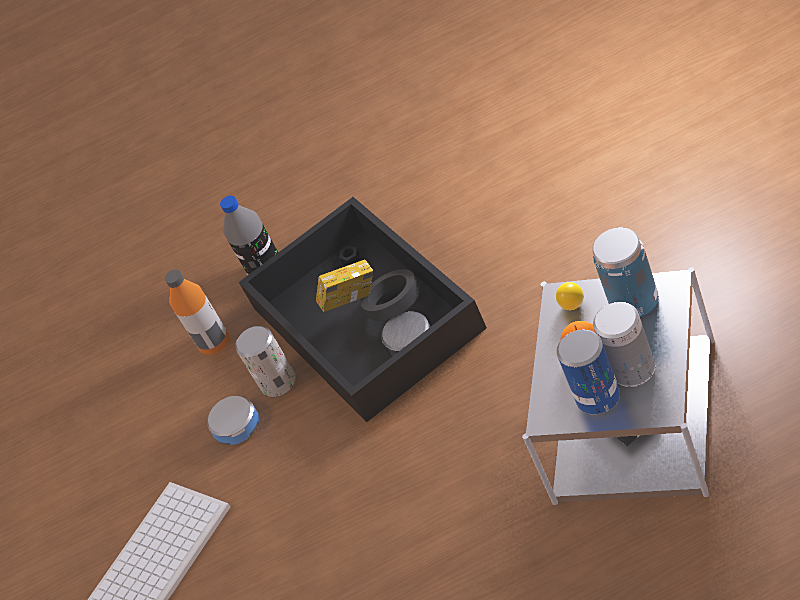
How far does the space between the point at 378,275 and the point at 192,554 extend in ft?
2.012

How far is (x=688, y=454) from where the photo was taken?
2539mm

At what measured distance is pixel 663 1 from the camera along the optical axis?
324.6 cm

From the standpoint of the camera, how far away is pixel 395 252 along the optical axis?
2997 mm

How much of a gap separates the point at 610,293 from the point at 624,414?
0.189m

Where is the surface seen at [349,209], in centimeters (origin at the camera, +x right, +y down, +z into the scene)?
(-9.1, -16.3, 304.8)

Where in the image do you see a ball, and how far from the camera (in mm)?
(569, 296), 2550 mm

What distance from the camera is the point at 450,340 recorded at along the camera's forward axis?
9.236 ft

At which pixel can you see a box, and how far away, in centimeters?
(344, 285), 287.0 centimeters

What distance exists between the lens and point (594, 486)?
2.556 metres

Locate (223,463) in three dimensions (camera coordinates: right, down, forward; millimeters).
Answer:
(-297, 275, 2842)

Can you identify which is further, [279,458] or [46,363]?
[46,363]

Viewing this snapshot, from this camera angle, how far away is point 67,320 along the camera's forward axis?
3.197 metres

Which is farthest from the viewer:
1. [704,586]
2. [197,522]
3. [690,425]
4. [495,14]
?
[495,14]

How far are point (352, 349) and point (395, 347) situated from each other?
107mm

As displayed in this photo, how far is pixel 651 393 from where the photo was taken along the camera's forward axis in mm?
2432

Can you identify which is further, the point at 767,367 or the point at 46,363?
the point at 46,363

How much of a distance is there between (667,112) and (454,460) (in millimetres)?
797

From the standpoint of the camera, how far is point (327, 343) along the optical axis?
294.1cm
